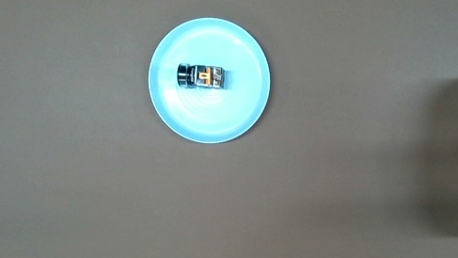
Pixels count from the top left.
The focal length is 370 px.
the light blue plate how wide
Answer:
18.5 cm
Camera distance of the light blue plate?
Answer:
57.6 cm
